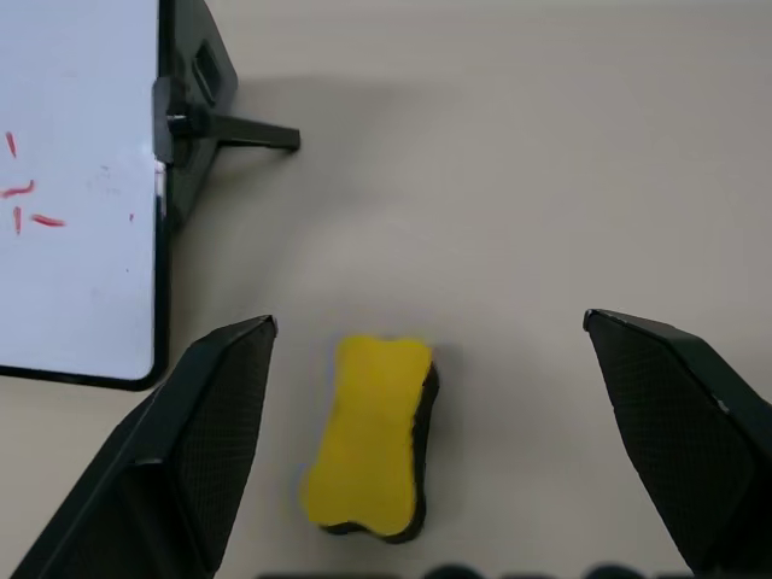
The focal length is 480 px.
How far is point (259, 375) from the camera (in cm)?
9.2
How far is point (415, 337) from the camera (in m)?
0.200
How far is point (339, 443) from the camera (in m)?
0.164
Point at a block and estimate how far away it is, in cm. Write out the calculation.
Location: (368, 431)
Edge pixels: (323, 433), (426, 443)
Size in the image = sqrt((426 - 323)**2 + (443 - 433)**2) = 103 px
Physical size ~ 3.8 cm
Distance from the camera = focal length * physical size / size in the image = 480 * 3.8 / 103 = 17.7 cm
